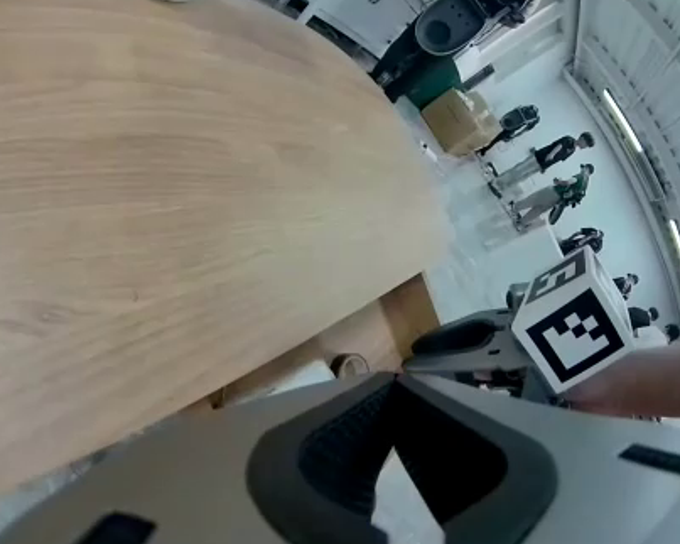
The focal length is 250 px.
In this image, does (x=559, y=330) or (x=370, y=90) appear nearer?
(x=559, y=330)

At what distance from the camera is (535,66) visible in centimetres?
282.4

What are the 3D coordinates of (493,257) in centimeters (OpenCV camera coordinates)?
(123.8, -10.5, 182.6)

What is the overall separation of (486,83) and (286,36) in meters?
4.831

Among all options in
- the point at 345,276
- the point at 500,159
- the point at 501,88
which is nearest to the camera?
the point at 345,276

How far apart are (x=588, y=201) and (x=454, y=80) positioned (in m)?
3.652

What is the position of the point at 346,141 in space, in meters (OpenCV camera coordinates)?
(0.004, -0.163, 0.297)

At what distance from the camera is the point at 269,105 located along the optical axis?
0.758 ft

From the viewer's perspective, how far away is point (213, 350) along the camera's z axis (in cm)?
13.5

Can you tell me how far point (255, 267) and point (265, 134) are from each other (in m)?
0.131

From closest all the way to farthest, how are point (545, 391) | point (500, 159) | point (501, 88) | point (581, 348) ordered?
point (581, 348)
point (545, 391)
point (501, 88)
point (500, 159)

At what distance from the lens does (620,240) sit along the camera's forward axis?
112.16 inches

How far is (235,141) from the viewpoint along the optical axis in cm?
19.2

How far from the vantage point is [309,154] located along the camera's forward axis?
244 mm

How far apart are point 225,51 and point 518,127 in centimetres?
499.3

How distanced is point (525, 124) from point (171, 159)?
5.117m

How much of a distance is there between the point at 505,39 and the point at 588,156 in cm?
266.8

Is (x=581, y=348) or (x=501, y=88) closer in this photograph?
(x=581, y=348)

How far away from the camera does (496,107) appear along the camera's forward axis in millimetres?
3677

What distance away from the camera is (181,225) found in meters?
0.147

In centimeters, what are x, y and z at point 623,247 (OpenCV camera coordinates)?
(494.3, -34.5, 281.1)

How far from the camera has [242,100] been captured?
0.691ft

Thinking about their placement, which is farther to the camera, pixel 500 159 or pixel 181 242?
pixel 500 159
